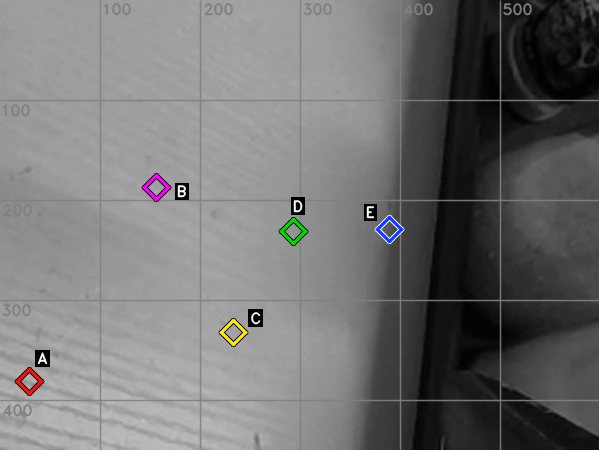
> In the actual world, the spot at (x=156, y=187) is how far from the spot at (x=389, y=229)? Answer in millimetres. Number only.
85
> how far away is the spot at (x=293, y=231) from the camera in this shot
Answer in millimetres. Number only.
258
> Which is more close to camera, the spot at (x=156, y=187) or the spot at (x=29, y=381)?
spot at (x=29, y=381)
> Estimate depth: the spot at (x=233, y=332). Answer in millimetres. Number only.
234
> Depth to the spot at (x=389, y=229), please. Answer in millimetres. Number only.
283
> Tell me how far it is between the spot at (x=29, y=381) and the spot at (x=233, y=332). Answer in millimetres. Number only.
60
